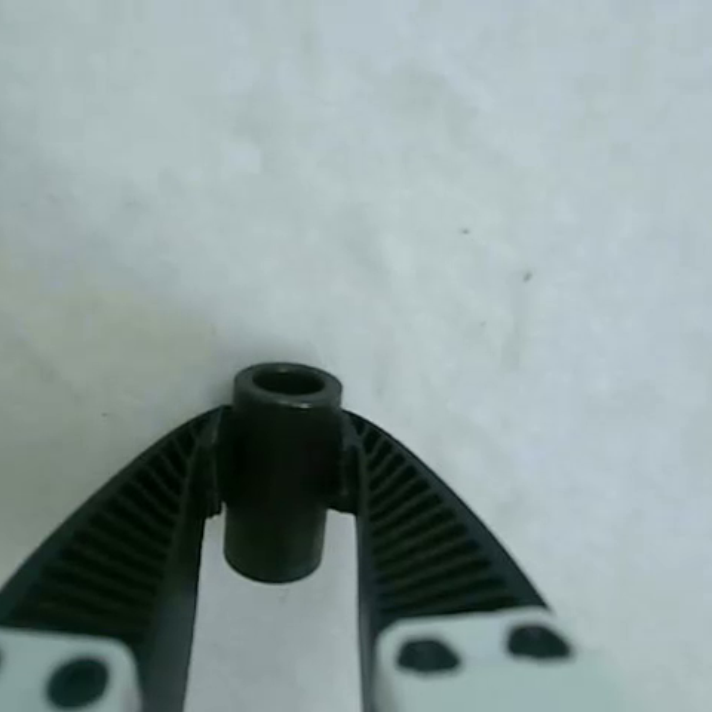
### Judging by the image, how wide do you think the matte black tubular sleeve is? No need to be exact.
0.02 m

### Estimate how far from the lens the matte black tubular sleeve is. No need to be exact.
0.12 m

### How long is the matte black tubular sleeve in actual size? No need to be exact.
0.04 m

